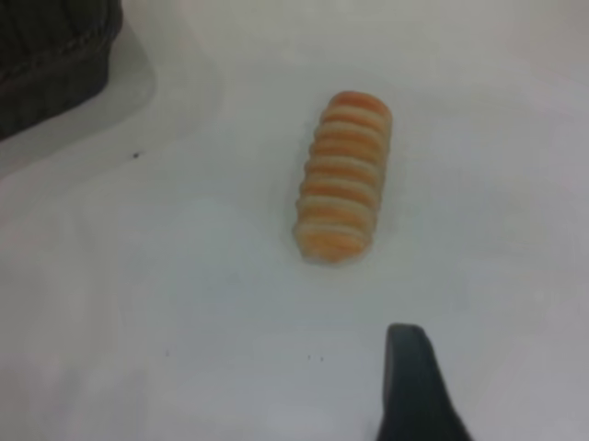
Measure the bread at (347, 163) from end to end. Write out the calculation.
Actual size ≈ 14.2 cm
Endpoints: (326, 263), (362, 93)
Size in pixels = √((362 − 326)² + (263 − 93)²) = 174 px
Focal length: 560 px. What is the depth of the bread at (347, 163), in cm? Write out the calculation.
Distance = focal length × actual size ÷ size in pixels = 560 × 14.2 ÷ 174 = 45.7 cm
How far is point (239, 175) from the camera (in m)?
0.478
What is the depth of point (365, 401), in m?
0.406
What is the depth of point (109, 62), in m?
0.527
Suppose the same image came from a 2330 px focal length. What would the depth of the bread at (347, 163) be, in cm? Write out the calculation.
Distance = focal length × actual size ÷ size in pixels = 2330 × 14.2 ÷ 174 = 190.1 cm
